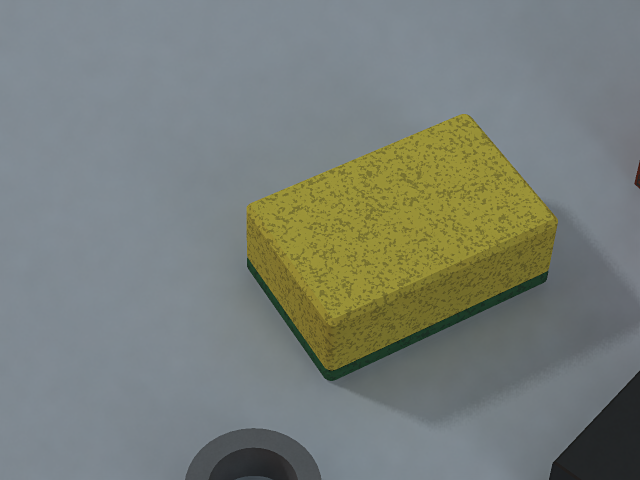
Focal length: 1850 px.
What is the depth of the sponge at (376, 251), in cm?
71.8
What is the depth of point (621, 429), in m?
0.654
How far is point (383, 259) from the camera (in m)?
0.690
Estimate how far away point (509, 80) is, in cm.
80.3
